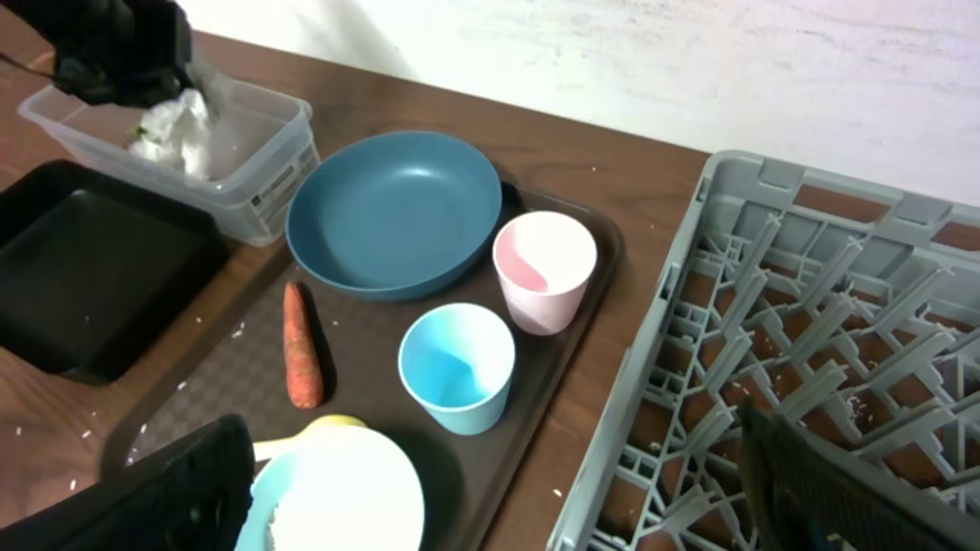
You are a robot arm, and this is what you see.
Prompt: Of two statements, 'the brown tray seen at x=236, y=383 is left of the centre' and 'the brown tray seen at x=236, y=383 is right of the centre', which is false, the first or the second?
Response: The second.

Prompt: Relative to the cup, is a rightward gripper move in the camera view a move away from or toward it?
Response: Toward.

